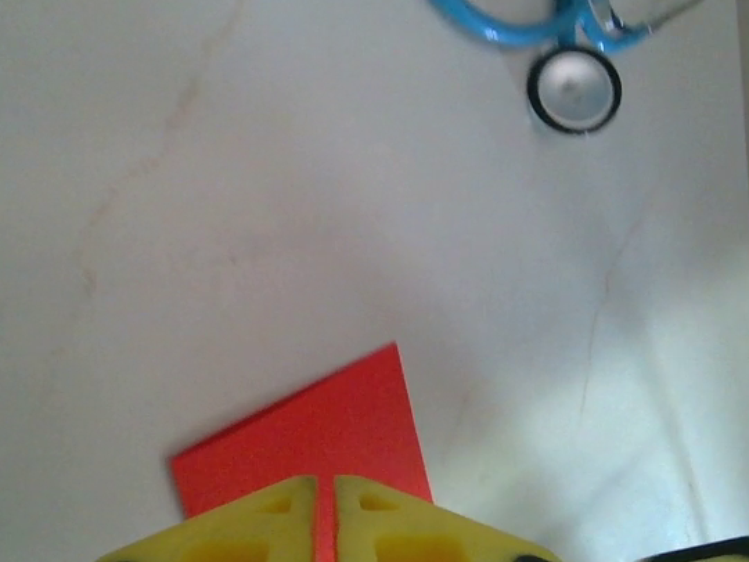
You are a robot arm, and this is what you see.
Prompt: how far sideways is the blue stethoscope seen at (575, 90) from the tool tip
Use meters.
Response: 0.127 meters to the right

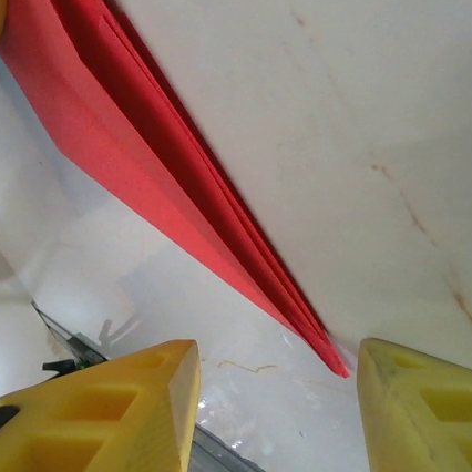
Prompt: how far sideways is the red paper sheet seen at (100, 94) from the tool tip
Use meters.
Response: 0.047 meters to the left

